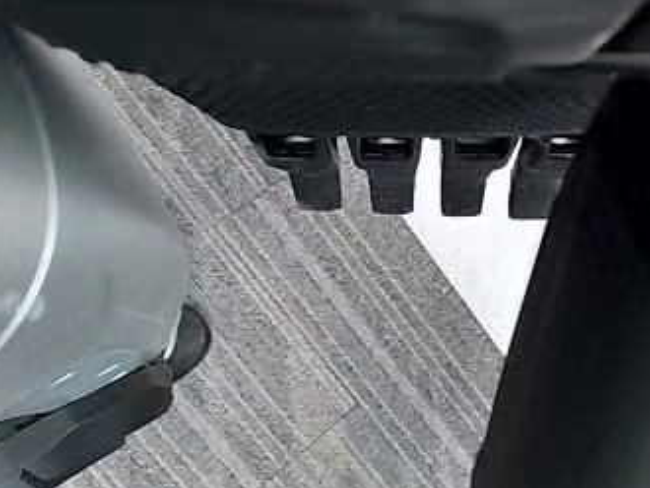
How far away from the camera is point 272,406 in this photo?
1.811ft

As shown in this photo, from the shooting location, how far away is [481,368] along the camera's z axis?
0.57 meters

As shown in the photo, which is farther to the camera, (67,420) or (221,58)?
(67,420)

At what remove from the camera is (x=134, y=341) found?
0.16 metres

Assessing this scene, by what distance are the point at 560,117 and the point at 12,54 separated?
0.07 metres

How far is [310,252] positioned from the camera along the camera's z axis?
1.894 feet

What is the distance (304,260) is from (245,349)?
10.0cm

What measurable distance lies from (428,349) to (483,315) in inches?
2.57

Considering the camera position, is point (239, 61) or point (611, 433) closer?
point (611, 433)

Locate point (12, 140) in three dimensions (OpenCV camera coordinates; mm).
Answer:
(-39, -13, 85)

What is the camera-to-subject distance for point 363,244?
1.915ft

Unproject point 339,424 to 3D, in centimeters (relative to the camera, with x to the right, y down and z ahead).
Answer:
(1.4, 17.3, 55.2)

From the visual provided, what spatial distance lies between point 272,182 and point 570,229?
54.9cm

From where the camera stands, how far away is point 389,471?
21.62 inches

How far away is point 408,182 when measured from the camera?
0.13m

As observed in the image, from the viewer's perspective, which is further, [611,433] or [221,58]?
[221,58]

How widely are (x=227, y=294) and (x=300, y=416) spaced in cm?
13.3

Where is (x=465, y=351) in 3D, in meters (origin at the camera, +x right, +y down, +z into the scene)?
(0.143, 0.109, 0.576)

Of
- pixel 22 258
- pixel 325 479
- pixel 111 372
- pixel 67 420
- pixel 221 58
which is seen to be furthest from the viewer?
pixel 325 479

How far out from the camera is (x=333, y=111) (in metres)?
0.08

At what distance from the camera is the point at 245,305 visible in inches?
22.25

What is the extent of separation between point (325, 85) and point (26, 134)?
42 millimetres

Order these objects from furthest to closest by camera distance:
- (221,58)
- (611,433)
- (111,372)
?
(111,372), (221,58), (611,433)
